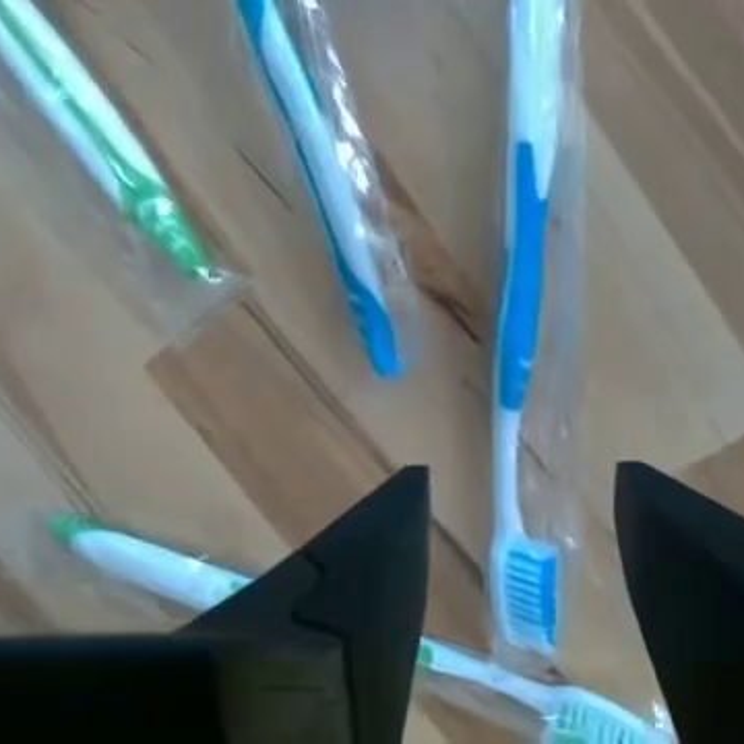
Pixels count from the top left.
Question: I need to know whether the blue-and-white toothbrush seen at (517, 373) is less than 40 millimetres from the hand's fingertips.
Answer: no

